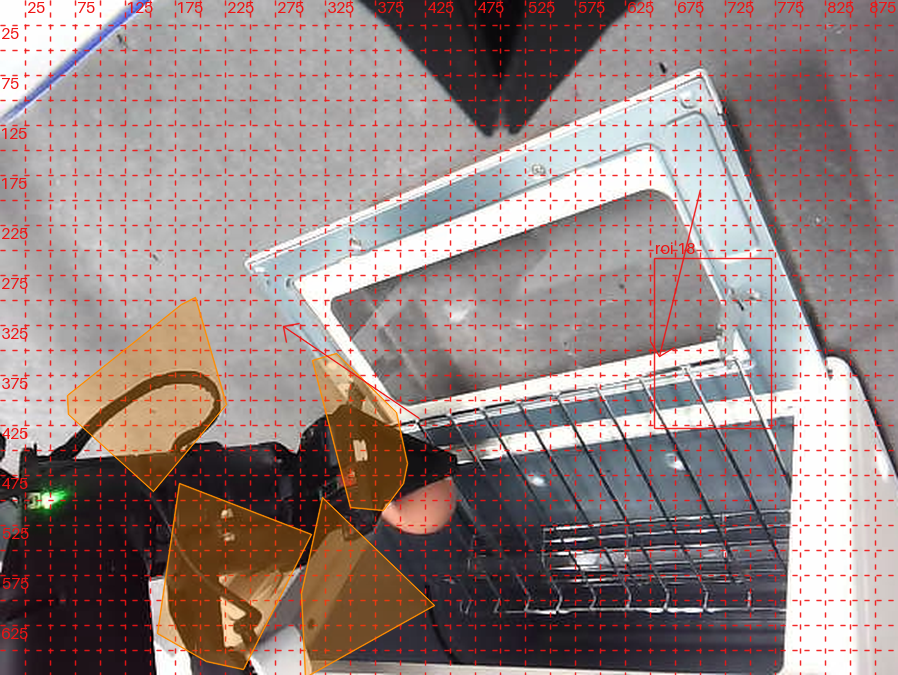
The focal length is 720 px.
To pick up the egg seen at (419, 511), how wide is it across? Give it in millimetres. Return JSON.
{"value_mm": 42}

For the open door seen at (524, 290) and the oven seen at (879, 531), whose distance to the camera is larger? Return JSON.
{"value": "open door"}

